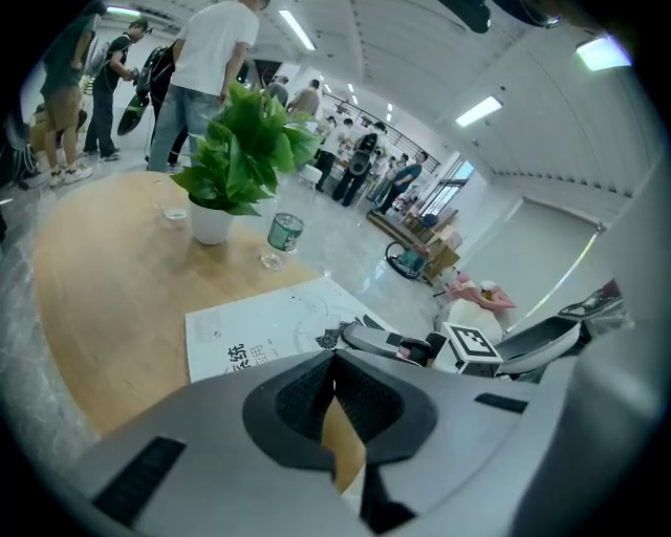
(1) The book seen at (262,337) and the surface at (303,413): which is further from the camera?
Solution: the book seen at (262,337)
(2) Tell me which of the surface at (389,290) and the surface at (252,300) sits nearer to the lens.
Solution: the surface at (252,300)
(3) How much distance separates the camera from the surface at (365,250), in cm?
Solution: 200.6cm
(4) For the log: distance between the surface at (365,250) and the surface at (303,413), in cm?
Solution: 200.7cm
(5) Need depth of the surface at (207,205) from the camera. Answer in cm.
Solution: 21.7cm
